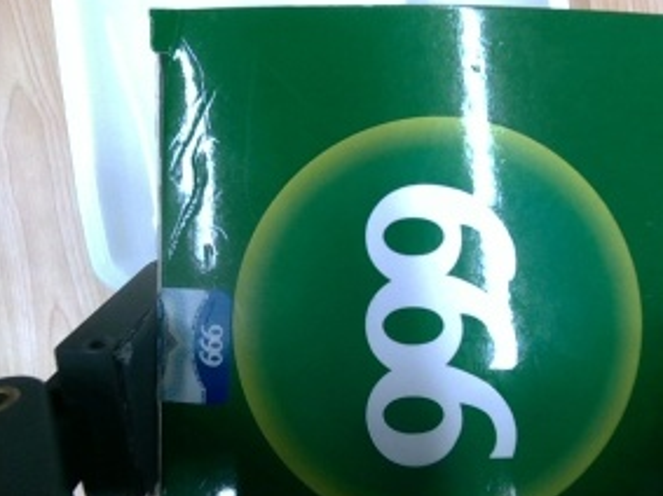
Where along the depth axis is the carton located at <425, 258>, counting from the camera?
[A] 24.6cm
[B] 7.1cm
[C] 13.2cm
B

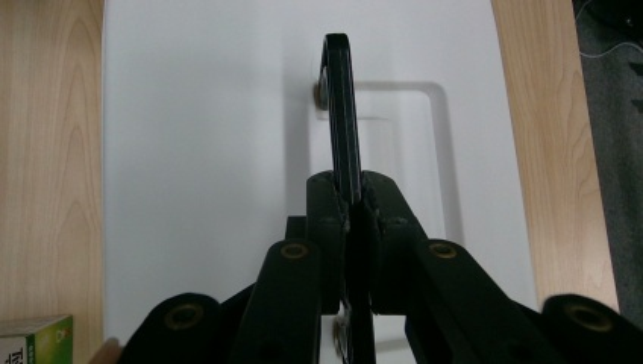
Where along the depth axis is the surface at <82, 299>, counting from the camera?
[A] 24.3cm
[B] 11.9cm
A

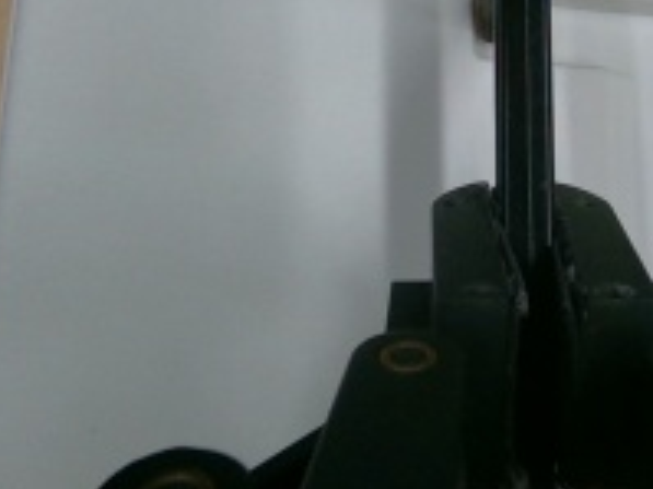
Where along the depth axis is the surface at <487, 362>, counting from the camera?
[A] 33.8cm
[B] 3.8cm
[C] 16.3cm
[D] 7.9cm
D

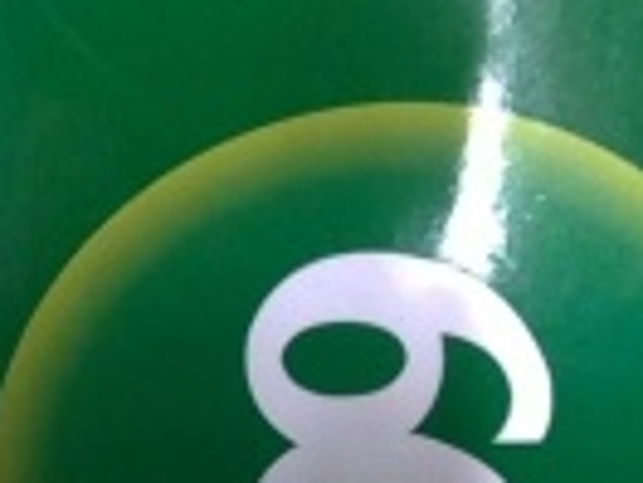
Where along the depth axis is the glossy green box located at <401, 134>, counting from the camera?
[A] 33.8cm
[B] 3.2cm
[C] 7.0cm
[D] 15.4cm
C

